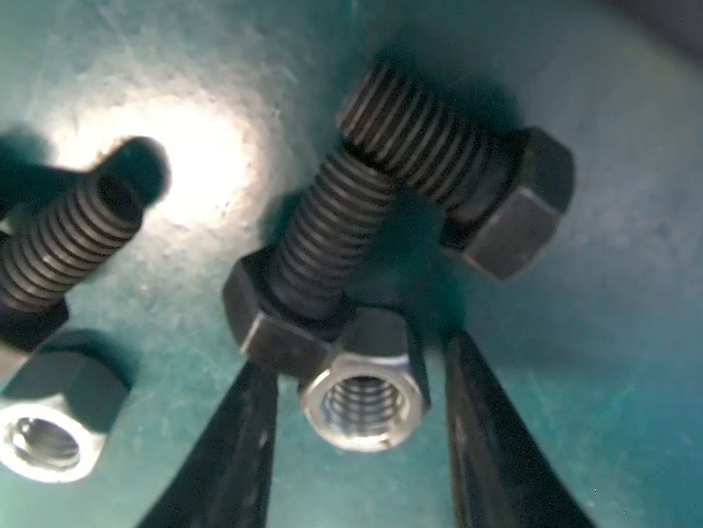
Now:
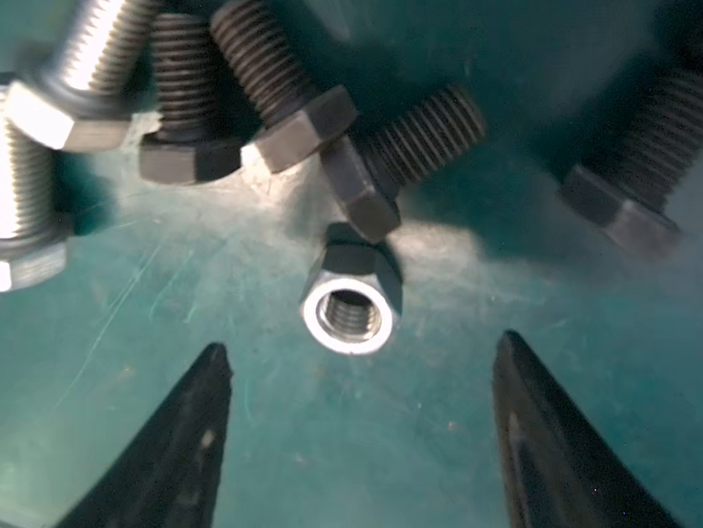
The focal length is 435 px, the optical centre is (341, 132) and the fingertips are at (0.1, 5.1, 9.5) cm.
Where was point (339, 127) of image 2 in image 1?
out of view
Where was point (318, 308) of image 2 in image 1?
[9, 437]
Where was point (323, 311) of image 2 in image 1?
[19, 438]
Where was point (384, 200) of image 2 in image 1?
out of view
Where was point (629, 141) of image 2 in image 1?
[289, 236]
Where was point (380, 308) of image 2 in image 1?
[73, 432]
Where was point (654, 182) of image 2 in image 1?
[306, 283]
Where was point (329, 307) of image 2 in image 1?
[25, 432]
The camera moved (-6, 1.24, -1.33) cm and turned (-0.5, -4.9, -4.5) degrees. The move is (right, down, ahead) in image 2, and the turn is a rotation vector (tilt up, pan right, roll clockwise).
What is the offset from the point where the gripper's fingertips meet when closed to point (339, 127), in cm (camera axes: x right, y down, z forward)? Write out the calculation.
Same point in image 1: out of view, so can't triangulate
Estimated depth ≈ 8.7 cm
Right of the camera = (x − centre x) × depth / focal length = (339 − 341) × 8.7 / 435 = 0.0 cm
Down from the camera = (y − centre y) × depth / focal length = (127 − 132) × 8.7 / 435 = -0.1 cm
Offset = (right, down, depth) − fingertips = (0.0, -0.1, 8.7) − (0.1, 5.1, 9.5) = (-0.1, -5.2, -0.8) cm
If I closed now, would that point be between the fingertips? no
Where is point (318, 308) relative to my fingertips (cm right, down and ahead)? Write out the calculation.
Same point in image 1: (9, 437)
Lens distortion: small
With the camera's turn undone = (9, 437) rotated by (0.5, 4.9, 4.5) degrees = (45, 390)
Parallax in x = 45 − 318 = -273 px
Pixels from centre = 45 − 341 = -296 px
Depth = (focal length × move right − pixels from centre × move ahead) / parallax = (435 × (-6) − (-296) × (-1.33)) / (-273) = (-2610 − 393.68) / (-273) = -3003.68 / (-273) = 11.0 cm
Right of the camera ≈ -0.6 cm
Down from the camera ≈ 4.1 cm
Offset = (right, down, depth) − fingertips = (-0.6, 4.1, 11.0) − (0.1, 5.1, 9.5) = (-0.7, -1.0, 1.5) cm
If I closed now, would that point be between the fingertips? no
